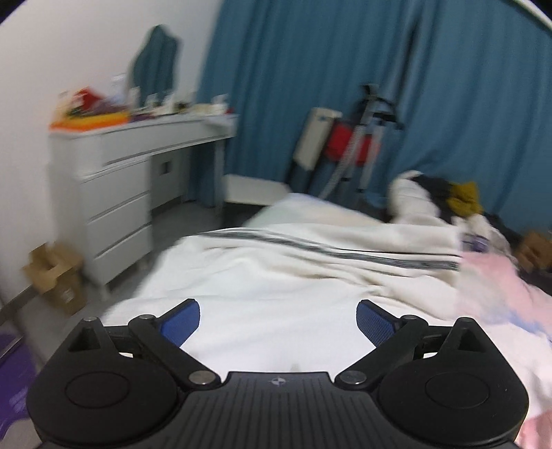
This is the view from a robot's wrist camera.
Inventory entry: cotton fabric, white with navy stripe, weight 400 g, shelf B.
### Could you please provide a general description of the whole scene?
A large piece of white fabric with dark stripes is spread out in front of two black gripper fingers. A white piece of furniture with drawers stands to the left, and long blue curtains hang in the background. Assorted fabric items are piled toward the right.

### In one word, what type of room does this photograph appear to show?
Bedroom

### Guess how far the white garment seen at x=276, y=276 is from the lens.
0.46 m.

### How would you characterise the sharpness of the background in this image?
The background is noticeably blurred.

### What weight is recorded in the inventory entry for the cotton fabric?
400 g

